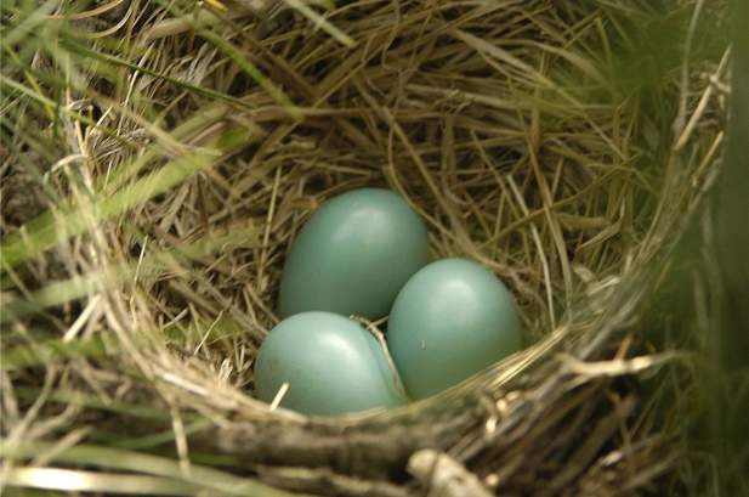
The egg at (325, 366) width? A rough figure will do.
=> 2 cm
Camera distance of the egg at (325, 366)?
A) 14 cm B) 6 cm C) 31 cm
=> C
